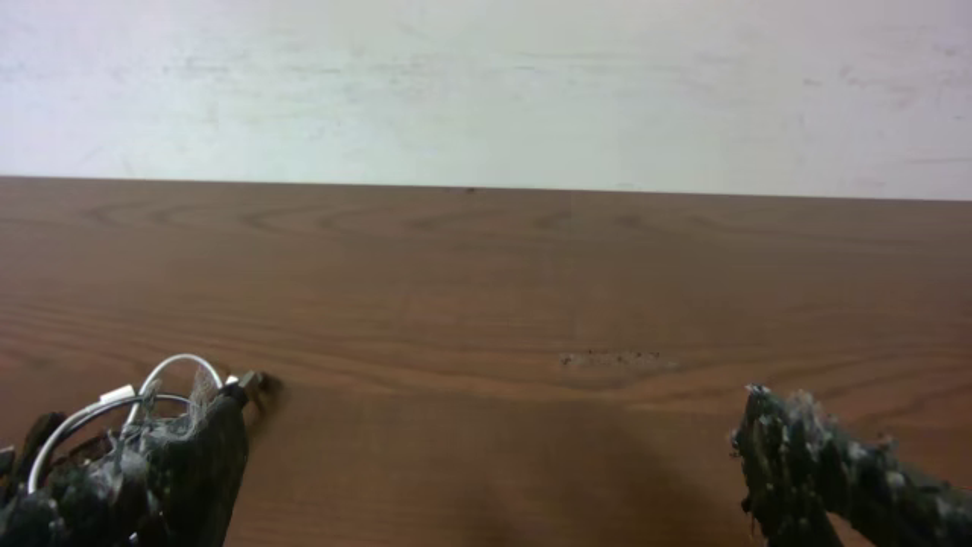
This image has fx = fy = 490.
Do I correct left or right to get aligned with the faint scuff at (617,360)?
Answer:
Right, as far as I can tell.
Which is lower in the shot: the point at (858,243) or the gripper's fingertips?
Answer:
In the shot, the gripper's fingertips appear lower than the point at (858,243).
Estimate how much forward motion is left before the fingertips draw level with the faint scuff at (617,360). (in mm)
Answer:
Close to 222 millimetres.
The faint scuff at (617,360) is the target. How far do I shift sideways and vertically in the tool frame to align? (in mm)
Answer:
The gripper should go 95 millimetres right and 133 millimetres down.
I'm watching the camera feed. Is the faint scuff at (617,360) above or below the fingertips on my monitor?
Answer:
The faint scuff at (617,360) appears above the fingertips in the 2D image.
